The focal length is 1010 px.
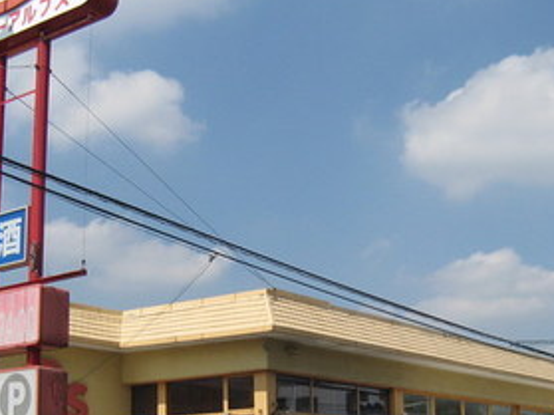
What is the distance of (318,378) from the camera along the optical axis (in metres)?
25.8

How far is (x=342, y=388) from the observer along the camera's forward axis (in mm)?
26657

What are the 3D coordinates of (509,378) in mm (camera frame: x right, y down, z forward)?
(7740, 5709, 33804)

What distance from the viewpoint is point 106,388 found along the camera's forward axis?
2597cm

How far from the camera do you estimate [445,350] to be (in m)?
30.6

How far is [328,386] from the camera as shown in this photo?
2617 cm

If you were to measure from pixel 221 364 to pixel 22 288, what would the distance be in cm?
974

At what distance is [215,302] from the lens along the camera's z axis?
24.8m

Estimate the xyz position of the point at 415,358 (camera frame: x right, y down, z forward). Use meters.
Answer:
(3.92, 4.27, 28.54)

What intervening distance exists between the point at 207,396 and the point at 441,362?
8067 millimetres

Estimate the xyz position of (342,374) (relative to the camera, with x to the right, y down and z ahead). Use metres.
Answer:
(1.72, 4.39, 26.52)

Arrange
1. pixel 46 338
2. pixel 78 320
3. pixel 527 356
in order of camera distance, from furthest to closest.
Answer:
pixel 527 356 → pixel 78 320 → pixel 46 338

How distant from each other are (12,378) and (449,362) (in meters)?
17.2

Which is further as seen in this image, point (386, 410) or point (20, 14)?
point (386, 410)

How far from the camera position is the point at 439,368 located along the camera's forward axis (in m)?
30.8

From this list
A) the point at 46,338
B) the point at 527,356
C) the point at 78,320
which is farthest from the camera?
the point at 527,356

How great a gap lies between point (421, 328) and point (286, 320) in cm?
771

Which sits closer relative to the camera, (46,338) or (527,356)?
(46,338)

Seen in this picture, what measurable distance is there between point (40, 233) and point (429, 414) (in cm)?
1764

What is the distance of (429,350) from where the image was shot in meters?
29.6

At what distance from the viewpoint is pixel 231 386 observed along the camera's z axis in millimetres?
24759

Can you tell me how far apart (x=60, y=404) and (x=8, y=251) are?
256 centimetres
